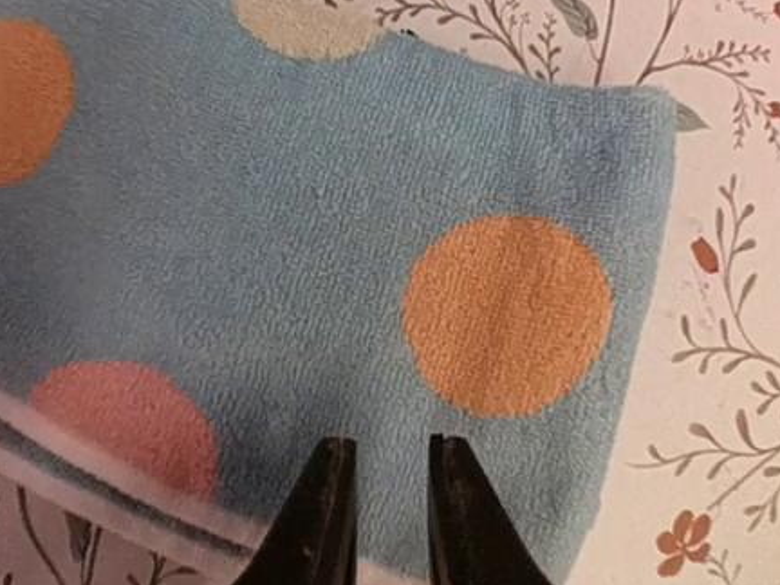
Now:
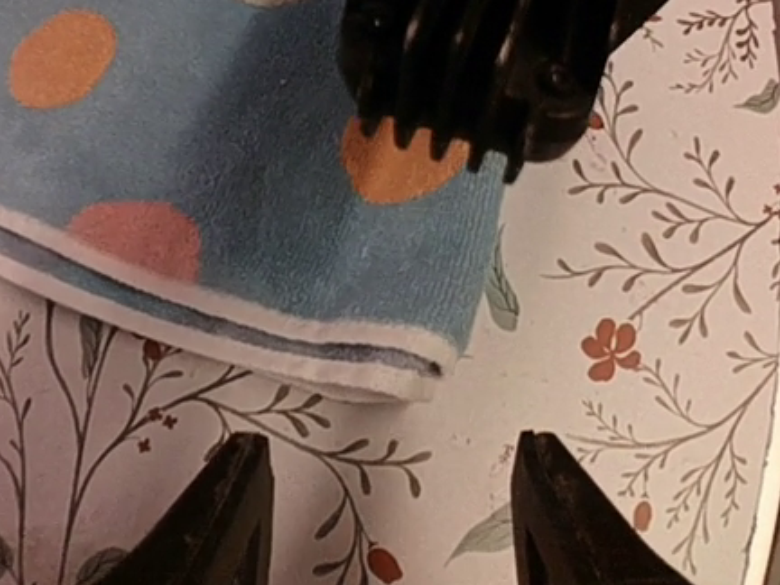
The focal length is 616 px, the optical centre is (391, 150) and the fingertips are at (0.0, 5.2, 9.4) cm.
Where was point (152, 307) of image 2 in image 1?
[157, 519]
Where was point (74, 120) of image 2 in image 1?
[23, 214]
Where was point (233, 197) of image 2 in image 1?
[259, 381]
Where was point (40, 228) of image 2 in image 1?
out of view
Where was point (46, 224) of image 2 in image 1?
out of view
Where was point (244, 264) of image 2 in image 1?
[278, 486]
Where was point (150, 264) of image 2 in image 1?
[149, 467]
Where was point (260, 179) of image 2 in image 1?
[295, 354]
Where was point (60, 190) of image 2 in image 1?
[12, 331]
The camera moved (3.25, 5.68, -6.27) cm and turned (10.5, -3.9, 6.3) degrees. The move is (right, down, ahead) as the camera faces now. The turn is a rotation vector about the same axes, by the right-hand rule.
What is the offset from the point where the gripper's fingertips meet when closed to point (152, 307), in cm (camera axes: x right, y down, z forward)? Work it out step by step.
In image 1: (157, 519)
Lens distortion: too large to triangulate
Estimated depth ≈ 15.7 cm
Right of the camera ≈ -6.6 cm
Down from the camera ≈ 4.3 cm
Offset = (right, down, depth) - fingertips = (-6.6, 4.3, 15.7) - (0.0, 5.2, 9.4) = (-6.6, -0.9, 6.3) cm
Between the fingers? no
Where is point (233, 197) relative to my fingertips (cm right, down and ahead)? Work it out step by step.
In image 1: (259, 381)
Lens distortion: noticeable, but triangulation still works here
Corrected for the turn = (259, 381) rotated by (-10.5, 3.9, -6.3) degrees = (327, 530)
Disparity in y = 530 - 197 = 333 px
Pixels from centre = 530 - 150 = 380 px
Depth = (focal length × move down - pixels from centre × move ahead) / disparity = (616 × 5.68 - 380 × (-6.27)) / 333 = (3498.88 - (-2382.6)) / 333 = 5881.48 / 333 = 17.7 cm
Right of the camera = (x - centre x) × depth / focal length = (233 - 391) × 17.7 / 616 = -4.5 cm
Down from the camera = (y - centre y) × depth / focal length = (197 - 150) × 17.7 / 616 = 1.4 cm
Offset = (right, down, depth) - fingertips = (-4.5, 1.4, 17.7) - (0.0, 5.2, 9.4) = (-4.5, -3.8, 8.3) cm
Between the fingers? no
